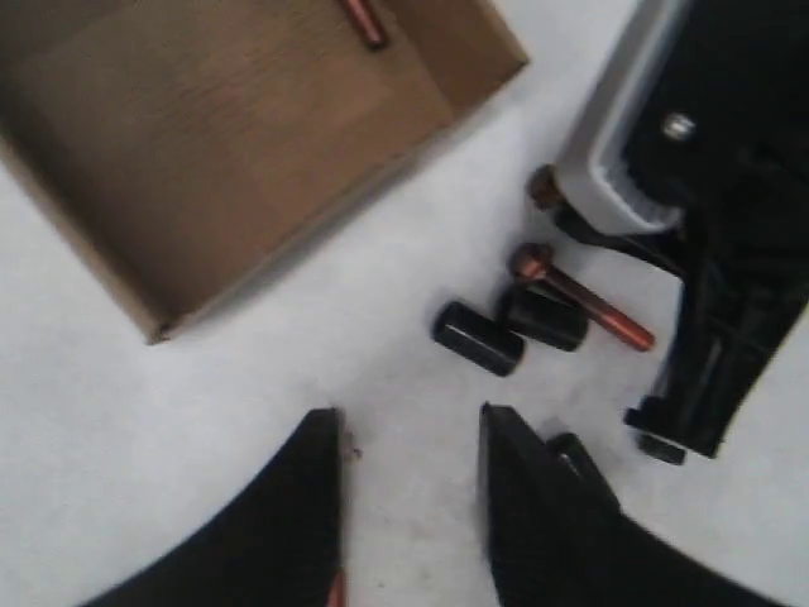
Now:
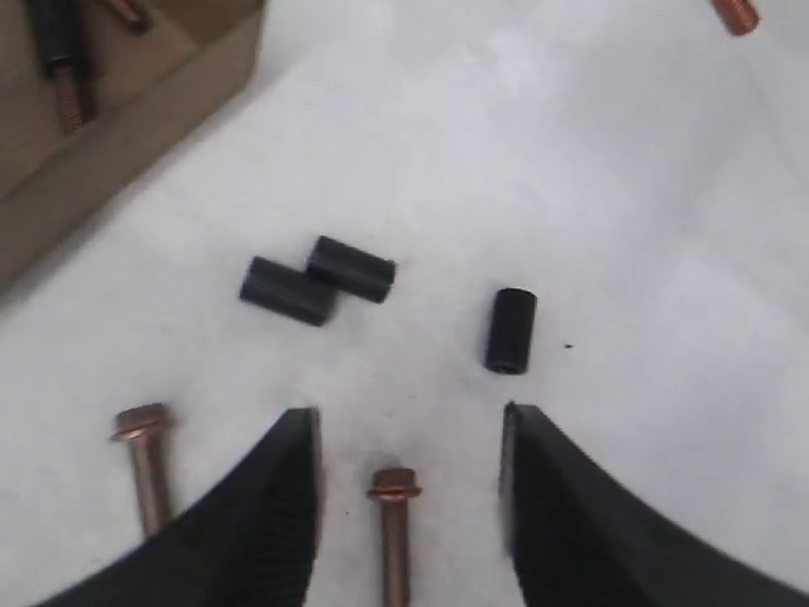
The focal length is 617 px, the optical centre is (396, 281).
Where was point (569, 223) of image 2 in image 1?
hidden
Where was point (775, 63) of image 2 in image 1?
out of view
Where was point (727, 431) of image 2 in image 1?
out of view
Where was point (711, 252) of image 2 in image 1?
out of view
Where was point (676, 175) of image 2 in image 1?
out of view
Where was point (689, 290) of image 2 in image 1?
out of view
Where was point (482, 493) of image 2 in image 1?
hidden
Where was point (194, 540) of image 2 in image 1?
on the gripper
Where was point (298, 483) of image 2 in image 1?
on the gripper
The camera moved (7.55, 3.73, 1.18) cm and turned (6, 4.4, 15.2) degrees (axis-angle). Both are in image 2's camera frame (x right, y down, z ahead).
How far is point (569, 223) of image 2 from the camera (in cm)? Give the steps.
Same point in image 1: hidden, so can't triangulate
Depth by eye: about 29.4 cm
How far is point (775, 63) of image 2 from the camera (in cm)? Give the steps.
Same point in image 1: out of view, so can't triangulate
Depth by eye: about 36.8 cm
